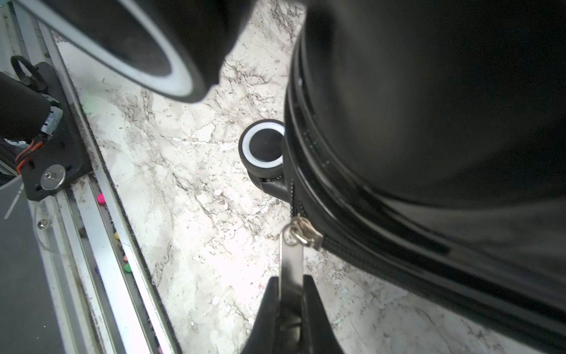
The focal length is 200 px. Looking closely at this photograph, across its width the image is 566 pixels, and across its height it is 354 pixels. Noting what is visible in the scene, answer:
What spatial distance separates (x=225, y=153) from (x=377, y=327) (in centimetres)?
22.1

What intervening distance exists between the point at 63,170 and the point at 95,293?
5.42 inches

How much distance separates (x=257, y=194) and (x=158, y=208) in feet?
0.37

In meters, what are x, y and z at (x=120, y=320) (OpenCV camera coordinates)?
(-0.160, 0.132, 0.193)

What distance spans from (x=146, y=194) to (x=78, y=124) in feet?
0.48

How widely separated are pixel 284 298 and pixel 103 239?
24.3 cm

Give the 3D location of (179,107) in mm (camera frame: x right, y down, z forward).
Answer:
(-136, -83, 258)

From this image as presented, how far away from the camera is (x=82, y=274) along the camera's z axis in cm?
20.8

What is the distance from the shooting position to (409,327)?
17.2 centimetres

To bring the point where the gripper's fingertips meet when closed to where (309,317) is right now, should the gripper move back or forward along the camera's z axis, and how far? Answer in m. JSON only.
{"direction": "back", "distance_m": 0.026}

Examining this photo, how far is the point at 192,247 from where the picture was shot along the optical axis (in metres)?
0.21

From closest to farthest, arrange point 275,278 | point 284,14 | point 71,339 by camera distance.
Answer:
point 275,278 < point 71,339 < point 284,14

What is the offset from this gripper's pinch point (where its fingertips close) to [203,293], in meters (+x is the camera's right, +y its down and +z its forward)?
(-0.080, 0.057, 0.100)

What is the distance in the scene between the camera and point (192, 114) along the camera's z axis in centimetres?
25.4

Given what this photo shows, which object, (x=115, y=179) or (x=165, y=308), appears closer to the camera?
(x=165, y=308)

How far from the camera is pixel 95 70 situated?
293mm

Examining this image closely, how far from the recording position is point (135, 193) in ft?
0.76

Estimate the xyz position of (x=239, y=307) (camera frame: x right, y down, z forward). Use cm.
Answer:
(-4.2, 11.7, 18.9)

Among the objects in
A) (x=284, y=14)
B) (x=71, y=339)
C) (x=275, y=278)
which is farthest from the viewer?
(x=284, y=14)

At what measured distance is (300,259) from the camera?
0.08 metres

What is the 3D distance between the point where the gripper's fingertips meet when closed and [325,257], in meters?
0.11

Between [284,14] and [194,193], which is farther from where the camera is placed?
[284,14]

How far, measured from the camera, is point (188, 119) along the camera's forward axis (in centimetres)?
25.3

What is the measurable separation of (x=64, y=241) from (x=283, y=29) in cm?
36.0

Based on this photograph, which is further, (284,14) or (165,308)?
(284,14)

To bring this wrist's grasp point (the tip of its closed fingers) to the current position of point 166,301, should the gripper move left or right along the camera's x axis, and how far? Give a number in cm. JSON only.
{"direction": "left", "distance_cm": 11.8}

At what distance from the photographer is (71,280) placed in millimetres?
206
